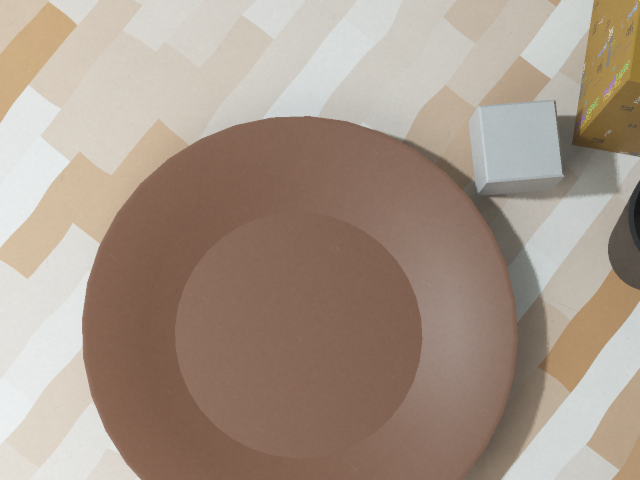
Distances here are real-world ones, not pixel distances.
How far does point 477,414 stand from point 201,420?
0.514 ft

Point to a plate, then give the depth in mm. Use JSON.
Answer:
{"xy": [299, 312], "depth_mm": 1346}

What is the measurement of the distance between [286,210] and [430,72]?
12.0 centimetres

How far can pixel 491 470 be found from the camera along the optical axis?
52.86 inches

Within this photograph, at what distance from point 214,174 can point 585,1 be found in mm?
246

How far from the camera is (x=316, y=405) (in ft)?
4.389

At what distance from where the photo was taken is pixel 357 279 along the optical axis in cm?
135.1

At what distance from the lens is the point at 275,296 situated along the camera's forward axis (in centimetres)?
134.6

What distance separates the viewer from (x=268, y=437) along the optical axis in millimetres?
1333

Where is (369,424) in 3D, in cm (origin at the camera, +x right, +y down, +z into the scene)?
(2.8, 10.5, 133.8)

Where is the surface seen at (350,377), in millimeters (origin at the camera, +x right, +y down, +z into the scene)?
(17, 79, 1342)

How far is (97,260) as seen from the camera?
132.2 cm

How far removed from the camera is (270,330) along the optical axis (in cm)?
134.3

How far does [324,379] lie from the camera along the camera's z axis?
134.1cm

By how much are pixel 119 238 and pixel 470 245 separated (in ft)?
0.658
